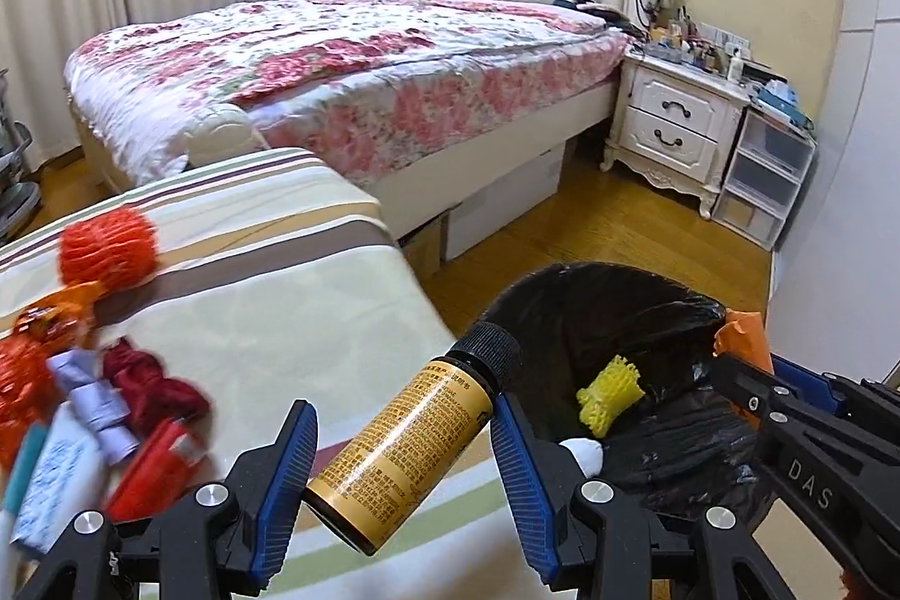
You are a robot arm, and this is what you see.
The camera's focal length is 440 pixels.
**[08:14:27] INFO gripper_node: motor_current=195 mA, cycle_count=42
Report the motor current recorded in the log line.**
The motor current recorded is 195 mA.

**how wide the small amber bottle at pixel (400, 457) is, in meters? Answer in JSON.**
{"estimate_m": 0.022}

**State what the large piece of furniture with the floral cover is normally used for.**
Sleeping on

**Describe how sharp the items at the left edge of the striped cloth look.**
They look blurry, as if smeared by motion.

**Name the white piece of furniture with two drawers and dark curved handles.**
A nightstand

